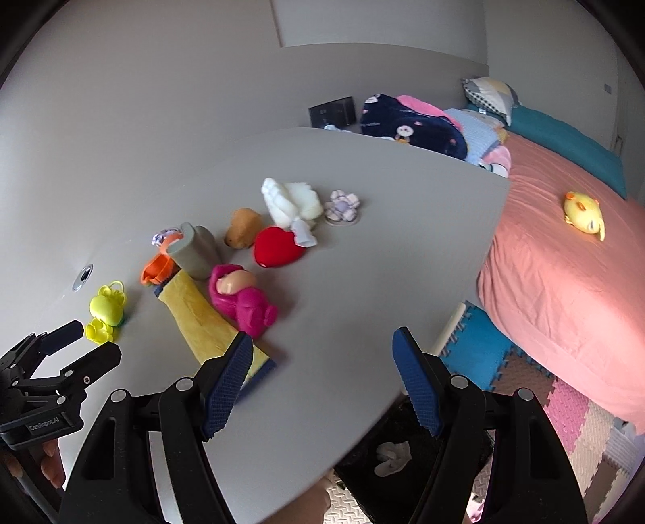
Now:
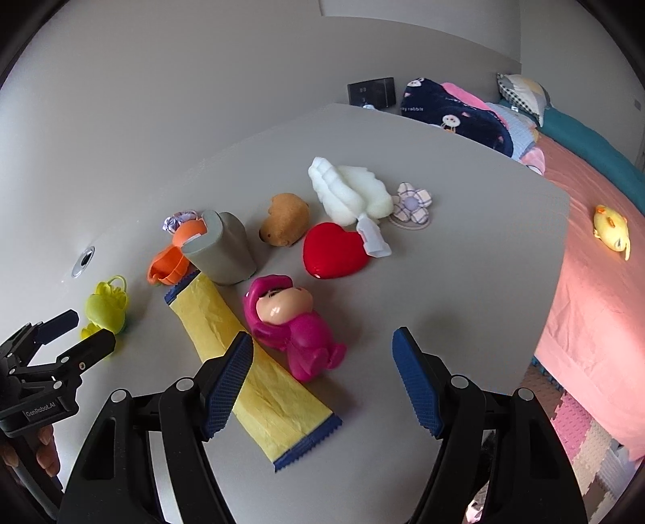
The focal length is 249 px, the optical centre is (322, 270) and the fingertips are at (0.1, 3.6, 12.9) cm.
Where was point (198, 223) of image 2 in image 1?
[178, 235]
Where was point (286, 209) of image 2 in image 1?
[243, 219]
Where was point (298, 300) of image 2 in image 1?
[245, 278]
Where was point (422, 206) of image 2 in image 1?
[351, 207]
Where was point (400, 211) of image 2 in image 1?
[331, 213]
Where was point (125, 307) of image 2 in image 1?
[123, 304]
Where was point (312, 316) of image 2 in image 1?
[254, 289]
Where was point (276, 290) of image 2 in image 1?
[230, 273]
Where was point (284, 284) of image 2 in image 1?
[236, 269]
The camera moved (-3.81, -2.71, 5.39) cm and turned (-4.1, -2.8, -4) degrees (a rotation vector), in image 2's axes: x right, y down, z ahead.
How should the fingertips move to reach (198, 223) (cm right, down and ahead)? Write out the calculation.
Match in image 1: (178, 235)
Lens distortion: too large to triangulate
Depth ≈ 20.0 cm
Right of the camera ≈ -11.2 cm
Down from the camera ≈ -4.2 cm
Offset = (right, down, depth) − fingertips = (-11.2, -4.2, 20.0) − (0.1, 3.6, 12.9) = (-11.3, -7.8, 7.1) cm
Between the fingers? no
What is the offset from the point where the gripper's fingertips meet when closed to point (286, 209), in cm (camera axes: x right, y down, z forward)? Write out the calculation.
Match in image 1: (243, 219)
Lens distortion: too large to triangulate
Depth ≈ 19.0 cm
Right of the camera ≈ -2.9 cm
Down from the camera ≈ -4.8 cm
Offset = (right, down, depth) − fingertips = (-2.9, -4.8, 19.0) − (0.1, 3.6, 12.9) = (-3.0, -8.4, 6.1) cm
Between the fingers? no
